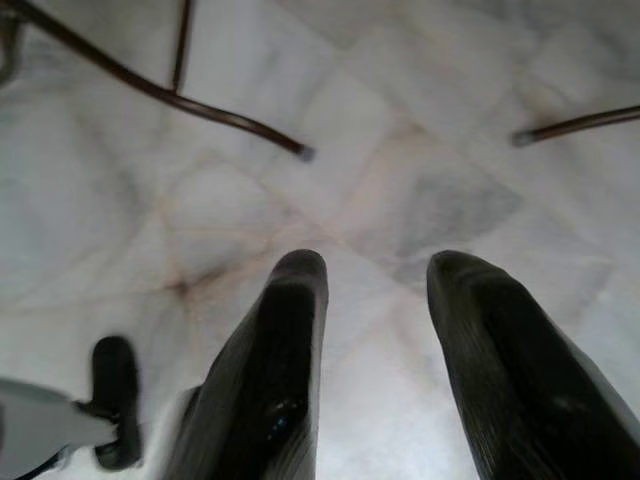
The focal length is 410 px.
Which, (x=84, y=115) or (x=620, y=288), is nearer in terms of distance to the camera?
(x=620, y=288)

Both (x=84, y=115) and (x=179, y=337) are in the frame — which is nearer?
(x=179, y=337)

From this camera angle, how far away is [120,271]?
0.66 meters

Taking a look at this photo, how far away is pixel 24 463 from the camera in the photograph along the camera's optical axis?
38.5 cm

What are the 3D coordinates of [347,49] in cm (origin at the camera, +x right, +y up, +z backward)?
(5.3, 38.3, -81.4)

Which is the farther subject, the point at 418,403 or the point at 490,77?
the point at 490,77

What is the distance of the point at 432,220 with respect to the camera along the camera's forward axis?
0.68 metres

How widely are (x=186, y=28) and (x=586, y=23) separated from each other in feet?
2.67

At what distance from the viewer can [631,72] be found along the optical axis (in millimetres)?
835

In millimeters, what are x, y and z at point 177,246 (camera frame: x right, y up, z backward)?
(-239, -15, -669)

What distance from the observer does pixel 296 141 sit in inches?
28.56

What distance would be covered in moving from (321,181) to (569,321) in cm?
46.3

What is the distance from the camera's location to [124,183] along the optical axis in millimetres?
719

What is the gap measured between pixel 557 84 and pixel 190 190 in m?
0.76

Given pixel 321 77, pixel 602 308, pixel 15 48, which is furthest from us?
pixel 321 77

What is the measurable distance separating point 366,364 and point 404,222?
9.41 inches

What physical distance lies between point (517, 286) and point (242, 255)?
1.954 ft

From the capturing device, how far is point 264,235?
671 mm

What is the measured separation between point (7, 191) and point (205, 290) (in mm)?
470

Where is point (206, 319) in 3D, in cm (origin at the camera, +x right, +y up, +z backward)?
(-18.4, -13.1, -64.6)

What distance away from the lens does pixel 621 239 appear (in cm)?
71.8

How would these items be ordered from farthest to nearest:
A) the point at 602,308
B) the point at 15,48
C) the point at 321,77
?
the point at 321,77, the point at 602,308, the point at 15,48

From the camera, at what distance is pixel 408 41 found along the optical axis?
825 millimetres
